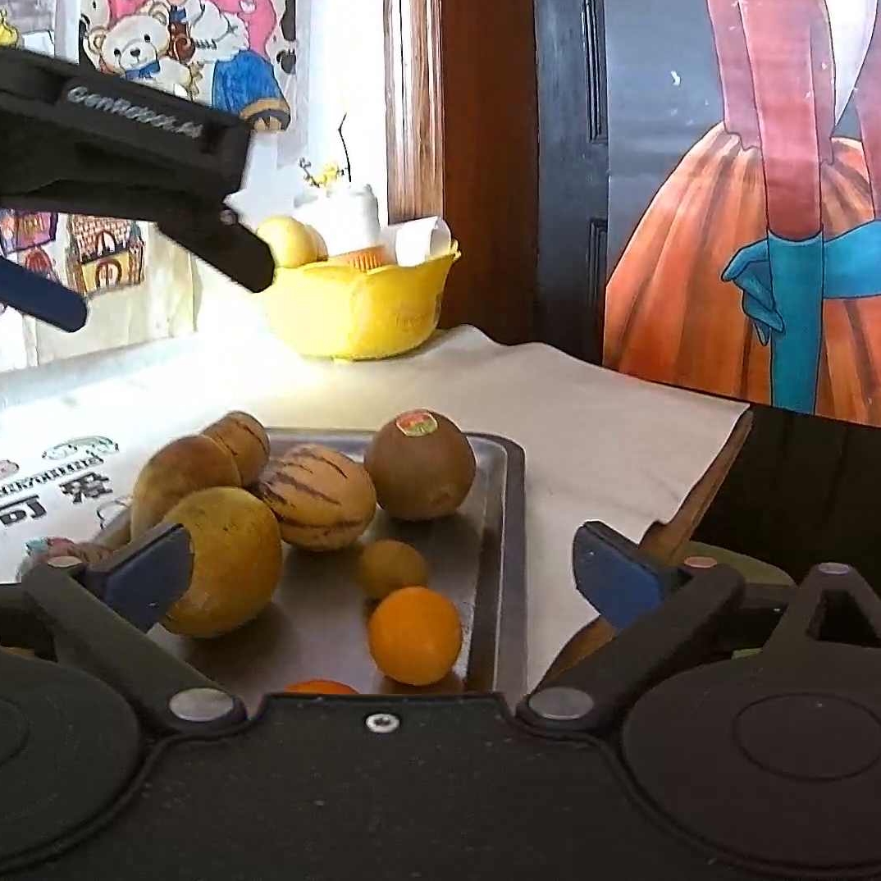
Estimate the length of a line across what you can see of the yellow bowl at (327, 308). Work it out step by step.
Physical size ≈ 16.8 cm
Opposite edges: (267, 320), (441, 298)
Size in the image = √((441 - 267)² + (320 - 298)²) = 175 px
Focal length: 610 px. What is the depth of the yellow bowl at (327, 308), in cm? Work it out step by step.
Distance = focal length × physical size / size in the image = 610 × 16.8 / 175 = 58.6 cm
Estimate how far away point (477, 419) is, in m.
0.447
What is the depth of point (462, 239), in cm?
69.8
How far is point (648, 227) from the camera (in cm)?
71.9
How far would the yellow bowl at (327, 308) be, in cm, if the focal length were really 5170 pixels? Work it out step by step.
Distance = focal length × physical size / size in the image = 5170 × 16.8 / 175 = 496.3 cm
